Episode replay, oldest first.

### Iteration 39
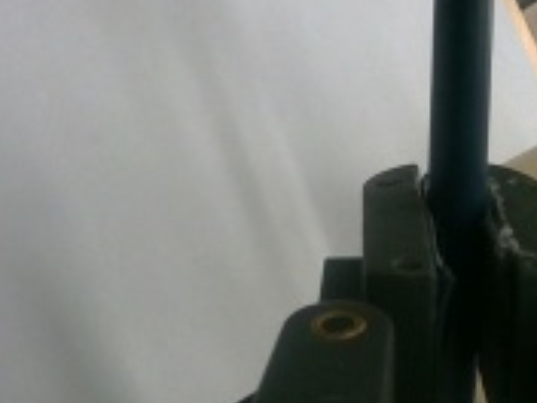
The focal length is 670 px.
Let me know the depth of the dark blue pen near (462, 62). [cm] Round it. 9 cm.

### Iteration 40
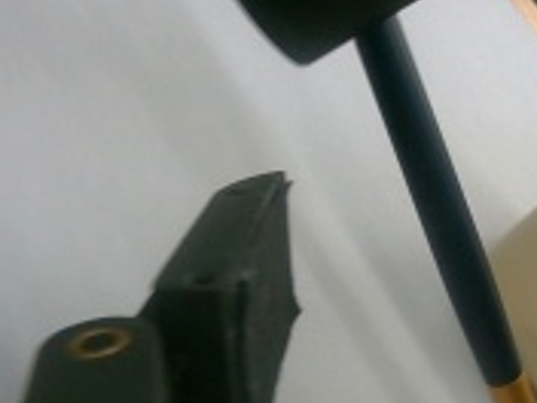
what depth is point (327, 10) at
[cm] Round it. 7 cm.
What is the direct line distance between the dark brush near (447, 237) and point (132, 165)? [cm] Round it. 12 cm.

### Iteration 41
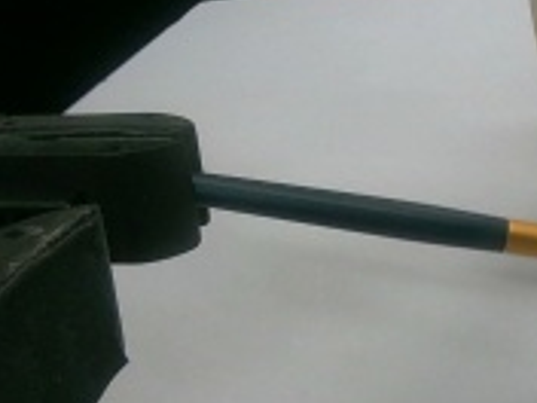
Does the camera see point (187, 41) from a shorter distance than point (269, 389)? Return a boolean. False
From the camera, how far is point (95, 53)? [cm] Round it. 132 cm.
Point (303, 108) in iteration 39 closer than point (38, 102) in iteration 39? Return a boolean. False
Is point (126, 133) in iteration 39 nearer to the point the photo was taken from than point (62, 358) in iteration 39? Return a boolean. False
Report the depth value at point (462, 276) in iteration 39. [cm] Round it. 10 cm.
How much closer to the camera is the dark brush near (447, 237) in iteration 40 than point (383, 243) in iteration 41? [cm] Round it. 17 cm.
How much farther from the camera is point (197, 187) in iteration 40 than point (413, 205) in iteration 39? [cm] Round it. 10 cm.
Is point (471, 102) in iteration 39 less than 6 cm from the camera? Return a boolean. False
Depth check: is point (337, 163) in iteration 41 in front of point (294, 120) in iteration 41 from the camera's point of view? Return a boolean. True
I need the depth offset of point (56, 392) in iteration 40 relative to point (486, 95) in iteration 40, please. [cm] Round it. -26 cm.
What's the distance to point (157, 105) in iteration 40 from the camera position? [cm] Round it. 21 cm.
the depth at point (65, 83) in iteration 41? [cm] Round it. 127 cm.
